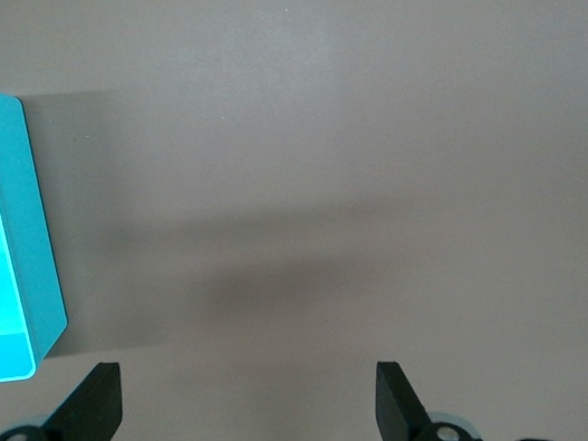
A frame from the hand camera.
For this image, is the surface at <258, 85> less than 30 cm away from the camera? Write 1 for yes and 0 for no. 0
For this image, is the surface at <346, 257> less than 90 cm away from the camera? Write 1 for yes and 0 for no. 1
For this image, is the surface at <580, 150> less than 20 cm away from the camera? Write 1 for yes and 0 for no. 0
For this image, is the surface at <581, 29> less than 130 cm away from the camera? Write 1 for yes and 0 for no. 1
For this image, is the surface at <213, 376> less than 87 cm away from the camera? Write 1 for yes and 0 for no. 1
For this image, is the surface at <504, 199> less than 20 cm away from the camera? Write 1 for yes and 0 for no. 0
